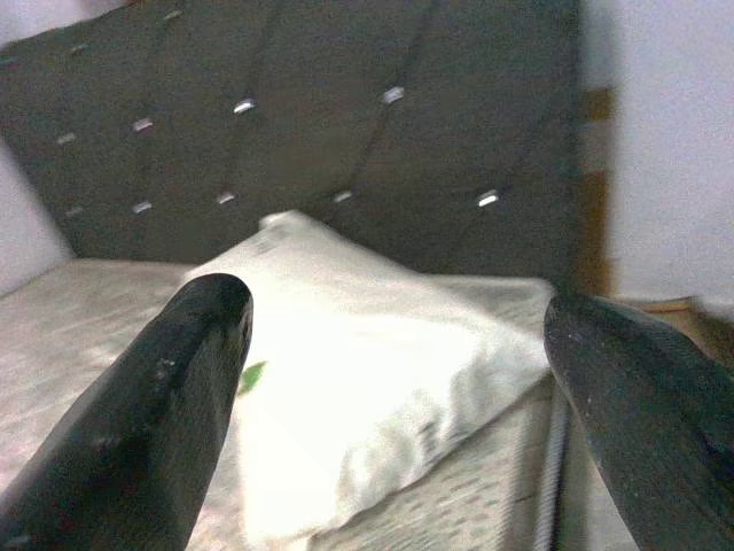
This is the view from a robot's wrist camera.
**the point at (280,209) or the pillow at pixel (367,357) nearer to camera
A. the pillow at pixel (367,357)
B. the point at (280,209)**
A

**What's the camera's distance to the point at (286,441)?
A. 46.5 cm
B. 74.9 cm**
A

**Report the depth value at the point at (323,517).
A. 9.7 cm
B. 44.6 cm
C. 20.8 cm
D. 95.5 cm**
B

